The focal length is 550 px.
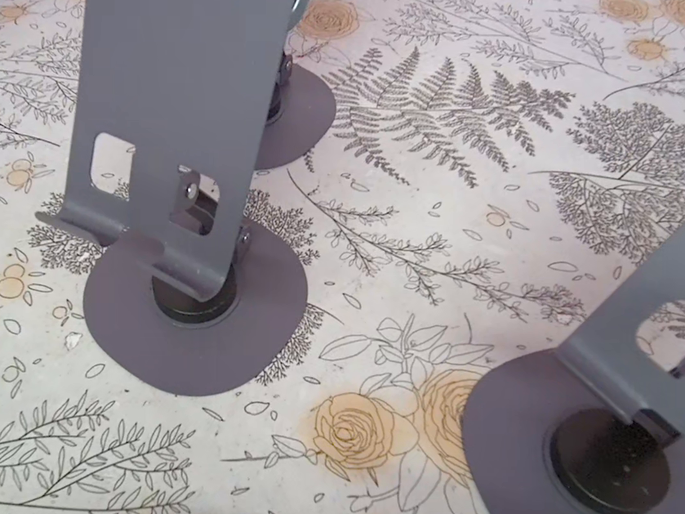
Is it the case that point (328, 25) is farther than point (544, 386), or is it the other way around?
point (328, 25)

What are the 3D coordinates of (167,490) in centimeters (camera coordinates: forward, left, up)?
(16.1, 5.5, -6.9)

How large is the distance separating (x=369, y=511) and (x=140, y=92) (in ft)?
0.438

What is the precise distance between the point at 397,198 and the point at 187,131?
0.416 ft

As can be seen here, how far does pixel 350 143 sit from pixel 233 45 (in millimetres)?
141

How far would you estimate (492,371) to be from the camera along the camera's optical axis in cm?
20.7

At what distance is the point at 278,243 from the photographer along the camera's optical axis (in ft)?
0.756

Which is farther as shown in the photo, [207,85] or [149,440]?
[149,440]

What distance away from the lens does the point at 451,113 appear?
299 mm

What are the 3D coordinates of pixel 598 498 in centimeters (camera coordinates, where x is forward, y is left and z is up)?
(17.8, -7.6, -6.9)

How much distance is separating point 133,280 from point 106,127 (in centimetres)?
7.1

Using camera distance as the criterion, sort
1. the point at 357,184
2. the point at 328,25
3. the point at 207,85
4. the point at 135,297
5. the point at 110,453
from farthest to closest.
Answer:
the point at 328,25
the point at 357,184
the point at 135,297
the point at 110,453
the point at 207,85

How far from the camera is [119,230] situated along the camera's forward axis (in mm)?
158

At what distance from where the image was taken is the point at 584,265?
0.247 metres

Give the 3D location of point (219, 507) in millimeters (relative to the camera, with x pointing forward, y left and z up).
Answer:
(161, 39, -73)

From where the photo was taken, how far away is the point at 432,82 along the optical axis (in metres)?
0.313

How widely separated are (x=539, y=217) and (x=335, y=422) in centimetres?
13.1

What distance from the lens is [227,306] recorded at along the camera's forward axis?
205mm

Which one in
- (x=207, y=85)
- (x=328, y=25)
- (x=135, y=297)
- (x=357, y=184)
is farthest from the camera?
(x=328, y=25)

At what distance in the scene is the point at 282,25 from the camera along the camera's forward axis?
0.133 meters

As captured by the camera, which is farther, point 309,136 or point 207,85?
point 309,136

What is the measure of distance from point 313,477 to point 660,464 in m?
0.108

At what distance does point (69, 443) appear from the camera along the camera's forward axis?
0.164 meters
